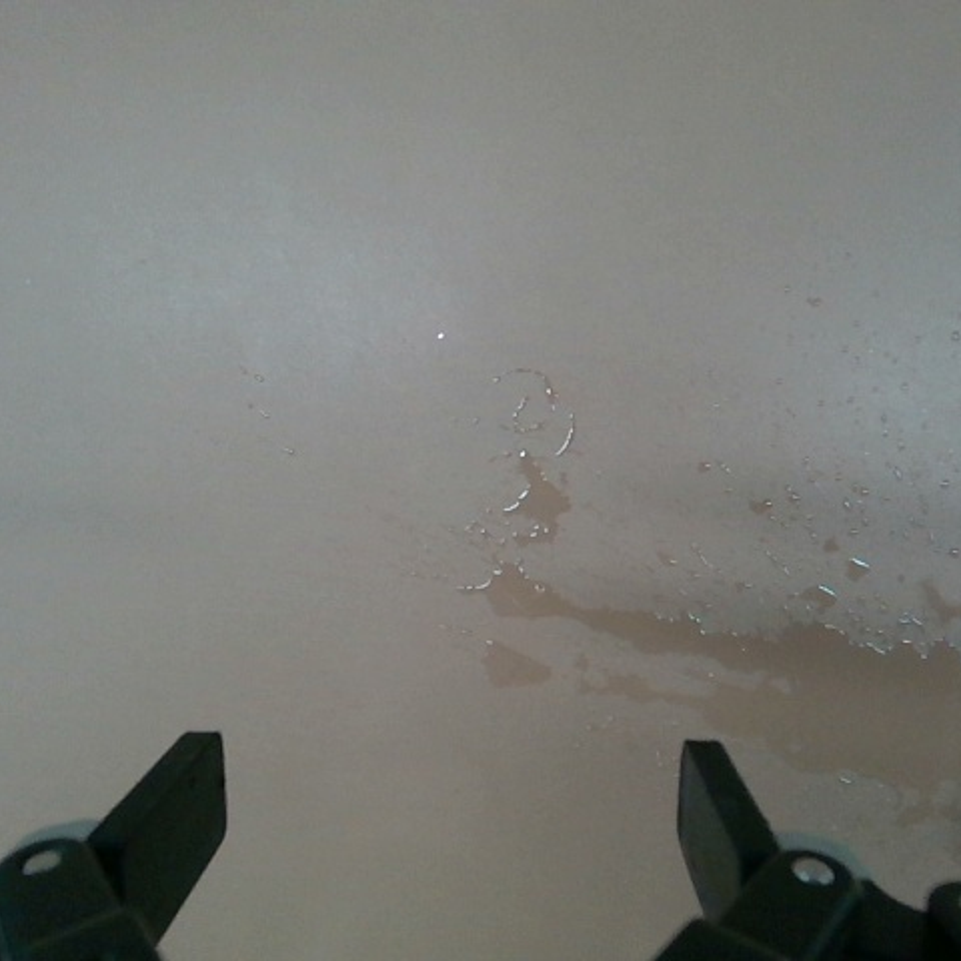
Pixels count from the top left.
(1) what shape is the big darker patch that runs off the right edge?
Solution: long, irregular streak
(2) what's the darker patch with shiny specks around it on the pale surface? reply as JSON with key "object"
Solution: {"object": "liquid spill"}
(3) Would the gripper still be short of the spill at (757, 641) after advancing 92 centimetres in the direction it points? Write 1 for yes and 0 for no.
Solution: 0
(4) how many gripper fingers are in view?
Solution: two
(5) Is the spill at (757, 641) left or right of the robot hand? Reply in plain English.
Solution: That's right.
